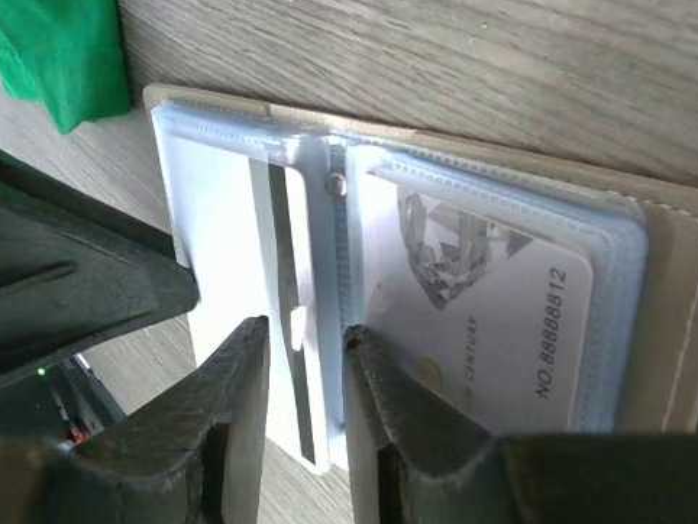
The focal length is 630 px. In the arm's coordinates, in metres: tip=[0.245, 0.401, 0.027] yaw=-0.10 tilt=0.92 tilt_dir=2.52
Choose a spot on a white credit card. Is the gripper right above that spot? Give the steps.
White credit card: at (475, 287)
Where the gripper would land: (313, 329)
Gap right in the picture ≈ 0.041 m
Gap up in the picture ≈ 0.029 m
Picture right, in the arm's axes = (cos(yaw), sin(yaw)) = (cos(-0.10), sin(-0.10)) = (0.995, -0.100)
Picture up, in the arm's axes = (-sin(yaw), cos(yaw)) = (0.100, 0.995)
Move = gap right × picture right + gap up × picture up = 0.041 × (0.995, -0.100) + 0.029 × (0.100, 0.995) = (0.044, 0.025) m
Target = tip + move = (0.245, 0.401) + (0.044, 0.025) = (0.289, 0.426) m
Length of the move = √(0.044² + 0.025²) = 0.051 m
Lined up (within 0.02 m)? 0.051 ≥ 0.02, so no
